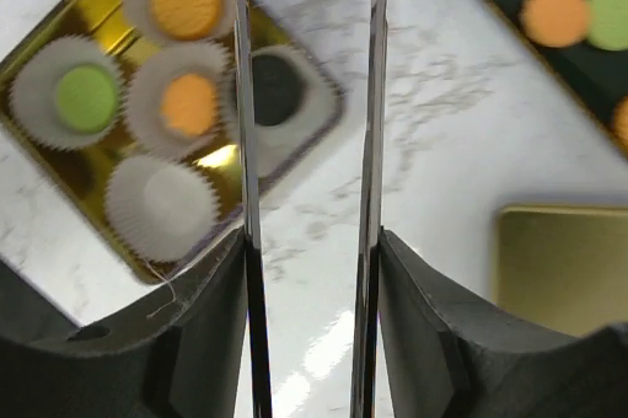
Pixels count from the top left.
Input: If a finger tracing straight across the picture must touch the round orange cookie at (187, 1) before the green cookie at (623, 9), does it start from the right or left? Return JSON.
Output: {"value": "left"}
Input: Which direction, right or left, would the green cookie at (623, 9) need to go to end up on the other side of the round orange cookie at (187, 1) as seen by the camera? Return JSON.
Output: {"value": "left"}
